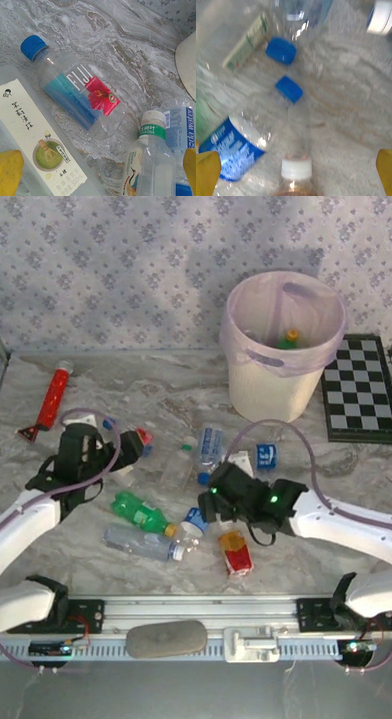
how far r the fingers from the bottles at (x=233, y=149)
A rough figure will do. 78 millimeters
